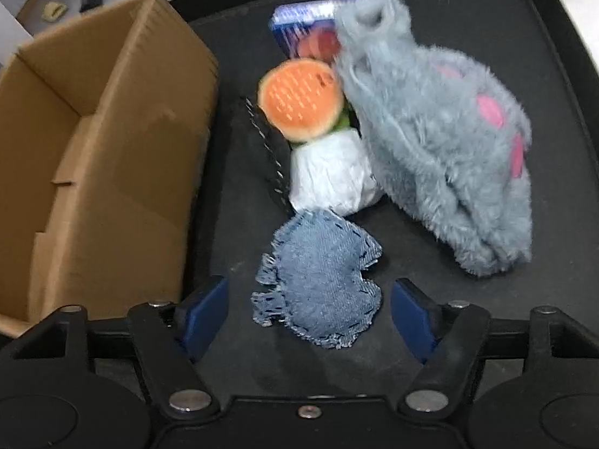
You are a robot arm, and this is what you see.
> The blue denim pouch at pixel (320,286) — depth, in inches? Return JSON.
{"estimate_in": 6.6}
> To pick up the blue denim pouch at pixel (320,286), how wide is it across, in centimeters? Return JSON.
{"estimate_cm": 6.1}
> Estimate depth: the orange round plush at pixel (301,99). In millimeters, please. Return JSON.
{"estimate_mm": 209}
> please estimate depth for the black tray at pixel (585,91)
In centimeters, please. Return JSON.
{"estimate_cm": 17.8}
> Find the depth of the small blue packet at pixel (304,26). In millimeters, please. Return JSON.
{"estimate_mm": 209}
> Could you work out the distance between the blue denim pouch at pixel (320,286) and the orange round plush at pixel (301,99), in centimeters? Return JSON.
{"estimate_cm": 9.7}
